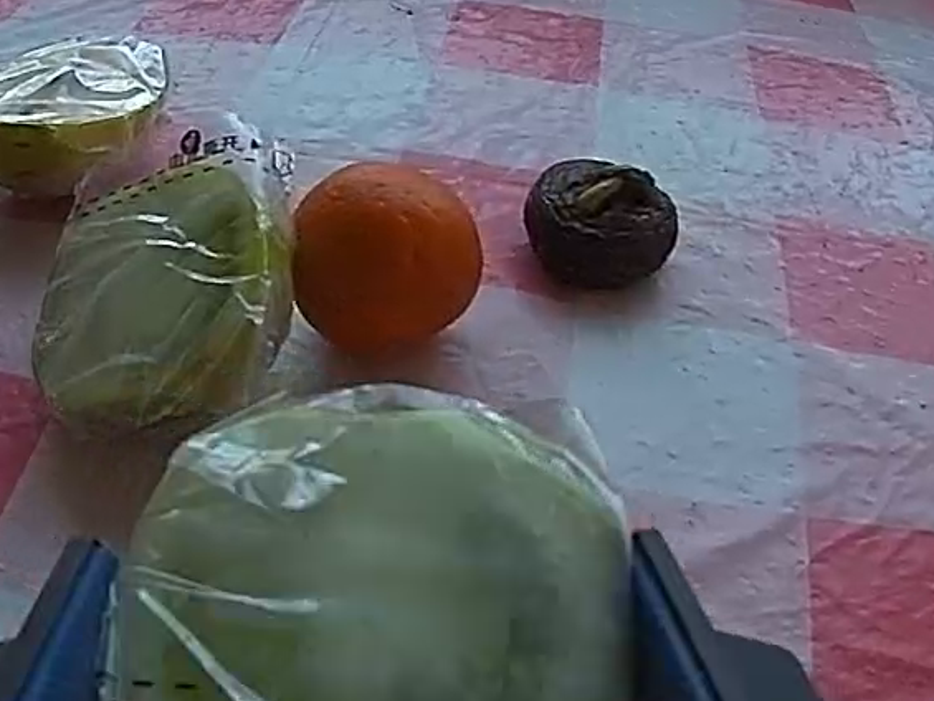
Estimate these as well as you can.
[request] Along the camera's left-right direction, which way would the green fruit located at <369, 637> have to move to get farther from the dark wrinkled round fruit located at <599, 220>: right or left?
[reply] left
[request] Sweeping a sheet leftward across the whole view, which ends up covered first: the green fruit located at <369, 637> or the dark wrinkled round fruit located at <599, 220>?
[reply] the dark wrinkled round fruit
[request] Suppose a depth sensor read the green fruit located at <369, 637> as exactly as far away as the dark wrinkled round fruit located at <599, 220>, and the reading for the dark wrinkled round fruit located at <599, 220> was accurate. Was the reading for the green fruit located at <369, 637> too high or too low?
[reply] too high
